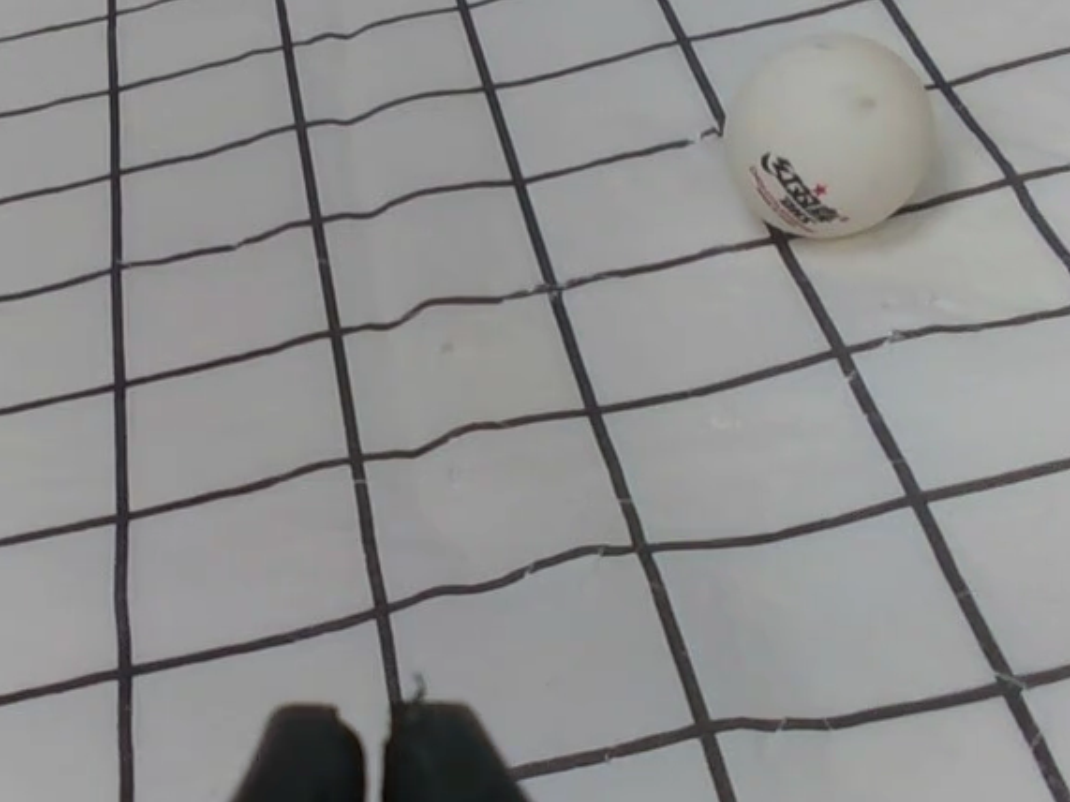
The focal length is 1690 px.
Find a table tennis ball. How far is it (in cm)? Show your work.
Position in the image: (829, 120)
Edge pixels: (787, 50), (874, 224)
Apparent size = sqrt((874 - 787)^2 + (224 - 50)^2) = 195 px
True size: about 3.8 cm
Distance from the camera = focal length * true size / apparent size = 1690 * 3.8 / 195 = 32.9 cm
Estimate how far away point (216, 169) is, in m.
0.403
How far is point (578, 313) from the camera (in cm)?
34.1
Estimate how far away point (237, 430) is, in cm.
33.5
